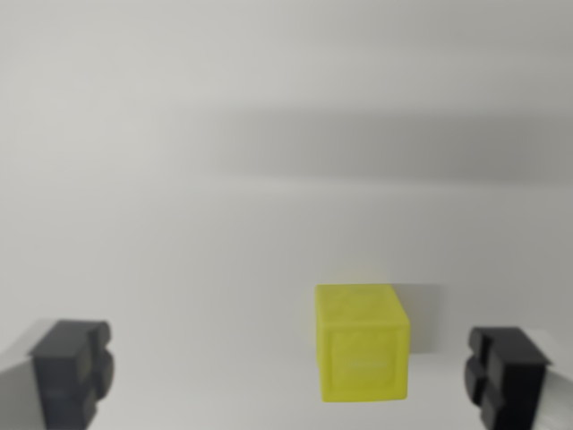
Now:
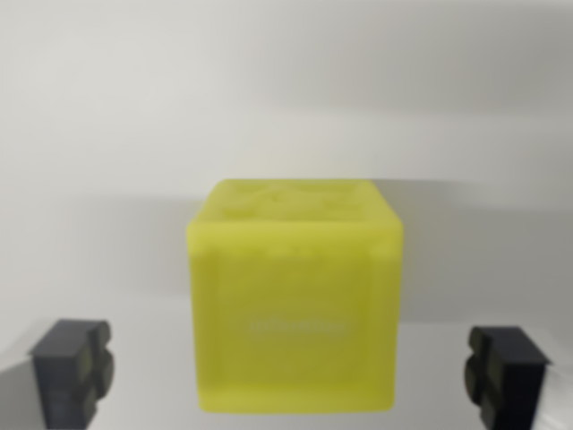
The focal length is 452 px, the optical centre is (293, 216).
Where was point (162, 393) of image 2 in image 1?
[280, 394]
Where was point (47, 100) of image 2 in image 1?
[234, 253]
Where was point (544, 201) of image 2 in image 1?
[476, 292]
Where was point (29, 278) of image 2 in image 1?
[216, 336]
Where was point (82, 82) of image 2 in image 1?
[251, 244]
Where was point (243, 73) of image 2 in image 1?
[328, 238]
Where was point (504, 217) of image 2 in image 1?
[456, 300]
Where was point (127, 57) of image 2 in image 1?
[273, 233]
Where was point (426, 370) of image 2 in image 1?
[420, 377]
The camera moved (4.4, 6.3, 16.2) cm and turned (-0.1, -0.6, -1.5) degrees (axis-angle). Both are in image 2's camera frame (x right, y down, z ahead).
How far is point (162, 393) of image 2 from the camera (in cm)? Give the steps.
Same point in image 1: (280, 394)
Lens distortion: small
Corrected for the turn = (280, 394) rotated by (0.1, 0.6, 1.5) degrees = (280, 393)
Parallax in x = 280 - 162 = 118 px
Pixels from centre = 280 - 293 = -13 px
Depth = (focal length * move right - pixels from centre * move ahead) / parallax = (452 * 4.4 - (-13) * 16.2) / 118 = (1988.8 - (-210.6)) / 118 = 2199.4 / 118 = 18.6 cm
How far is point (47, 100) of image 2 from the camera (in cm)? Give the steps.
Same point in image 1: (234, 253)
Lens distortion: small
Corrected for the turn = (234, 253) rotated by (0.1, 0.6, 1.5) degrees = (238, 251)
Parallax in x = 238 - 47 = 191 px
Pixels from centre = 238 - 293 = -55 px
Depth = (focal length * move right - pixels from centre * move ahead) / parallax = (452 * 4.4 - (-55) * 16.2) / 191 = (1988.8 - (-891)) / 191 = 2879.8 / 191 = 15.1 cm
